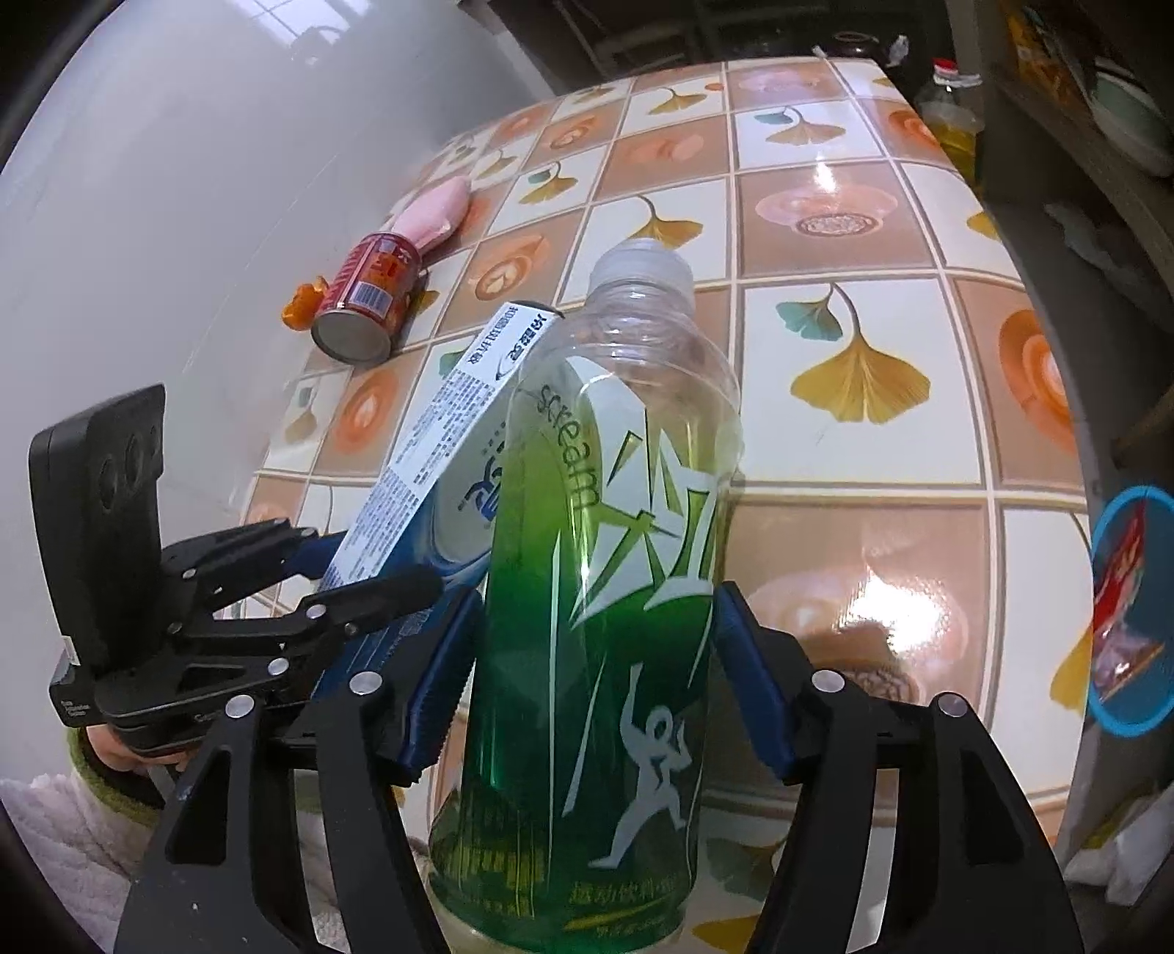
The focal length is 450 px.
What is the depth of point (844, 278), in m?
0.16
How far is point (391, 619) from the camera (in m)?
0.14
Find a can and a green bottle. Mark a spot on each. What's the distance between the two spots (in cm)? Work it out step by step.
Can: at (360, 316), depth ≈ 25.5 cm
Green bottle: at (564, 842), depth ≈ 7.1 cm
Gap in the image plane ≈ 24.0 cm
Depth gap = 25.5 - 7.1 = 18.4 cm
Distance = sqrt(gap in the image plane^2 + depth gap^2) = sqrt(24.0^2 + 18.4^2) = 30.2 cm
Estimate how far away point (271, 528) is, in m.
0.17
